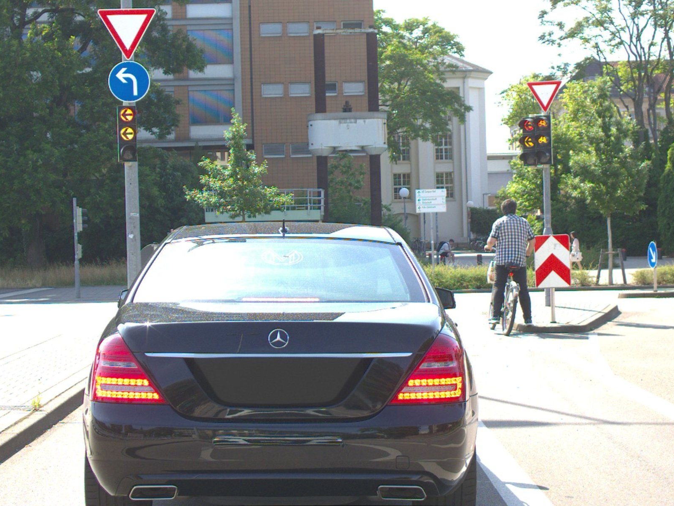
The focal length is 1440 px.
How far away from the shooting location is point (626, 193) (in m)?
46.0

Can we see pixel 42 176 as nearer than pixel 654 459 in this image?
No

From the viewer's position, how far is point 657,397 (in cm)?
1303

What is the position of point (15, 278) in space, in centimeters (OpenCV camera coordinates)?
(-1309, 101, 5860)

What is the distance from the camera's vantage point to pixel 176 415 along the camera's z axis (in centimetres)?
600

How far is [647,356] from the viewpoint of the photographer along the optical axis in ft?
55.2

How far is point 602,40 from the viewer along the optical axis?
80.0 m

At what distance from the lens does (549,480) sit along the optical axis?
348 inches

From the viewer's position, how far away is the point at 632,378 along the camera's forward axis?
14568 mm

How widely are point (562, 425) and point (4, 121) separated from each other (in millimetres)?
62616

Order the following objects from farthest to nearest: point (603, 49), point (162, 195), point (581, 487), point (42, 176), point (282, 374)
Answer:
1. point (603, 49)
2. point (162, 195)
3. point (42, 176)
4. point (581, 487)
5. point (282, 374)

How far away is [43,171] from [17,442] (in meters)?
49.6

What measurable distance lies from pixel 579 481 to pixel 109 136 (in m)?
52.4

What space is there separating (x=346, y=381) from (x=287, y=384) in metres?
0.28

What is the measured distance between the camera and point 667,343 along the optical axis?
1865cm

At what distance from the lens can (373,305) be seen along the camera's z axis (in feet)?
21.6

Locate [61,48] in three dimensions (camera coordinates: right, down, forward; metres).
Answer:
(-11.07, -8.16, 57.81)

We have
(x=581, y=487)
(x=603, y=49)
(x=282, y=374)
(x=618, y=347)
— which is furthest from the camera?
(x=603, y=49)

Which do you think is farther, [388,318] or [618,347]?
[618,347]

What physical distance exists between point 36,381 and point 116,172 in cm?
5093

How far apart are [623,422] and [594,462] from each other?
210 cm

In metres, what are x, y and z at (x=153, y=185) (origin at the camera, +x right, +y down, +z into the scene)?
(-7.70, -2.80, 60.64)

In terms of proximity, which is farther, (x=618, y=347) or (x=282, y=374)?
(x=618, y=347)
